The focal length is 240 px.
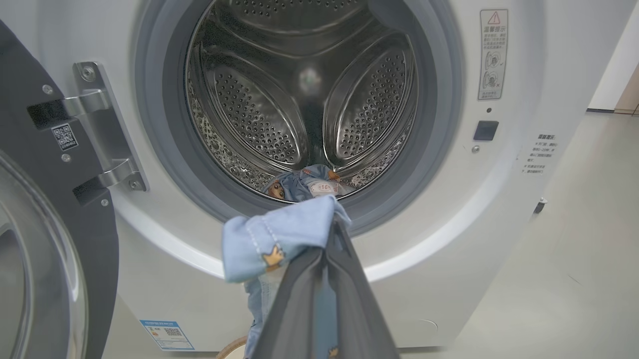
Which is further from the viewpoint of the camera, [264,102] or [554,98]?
[264,102]

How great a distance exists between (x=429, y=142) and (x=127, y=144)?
1.076 feet

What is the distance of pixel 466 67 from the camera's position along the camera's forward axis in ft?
0.765

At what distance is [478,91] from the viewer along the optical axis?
0.809 ft

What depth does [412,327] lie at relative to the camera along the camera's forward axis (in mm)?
457

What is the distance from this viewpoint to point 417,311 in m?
0.424

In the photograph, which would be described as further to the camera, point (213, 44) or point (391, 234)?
point (213, 44)

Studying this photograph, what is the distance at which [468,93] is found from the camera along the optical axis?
248 mm

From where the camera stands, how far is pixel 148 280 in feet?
1.115

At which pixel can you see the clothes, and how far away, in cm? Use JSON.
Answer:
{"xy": [304, 185], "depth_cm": 40.3}

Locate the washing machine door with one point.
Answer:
[50,239]

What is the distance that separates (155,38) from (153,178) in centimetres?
14.8

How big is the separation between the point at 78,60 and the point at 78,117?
0.053 metres

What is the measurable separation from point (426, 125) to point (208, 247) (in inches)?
12.49

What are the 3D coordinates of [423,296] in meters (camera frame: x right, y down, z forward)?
(0.170, 0.174, 0.399)

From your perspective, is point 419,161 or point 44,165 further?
point 419,161

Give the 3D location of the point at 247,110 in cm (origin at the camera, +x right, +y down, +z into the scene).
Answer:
(-17.3, -19.3, 59.2)

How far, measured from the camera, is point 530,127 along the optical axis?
0.258 meters

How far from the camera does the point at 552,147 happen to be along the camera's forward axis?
0.268 metres
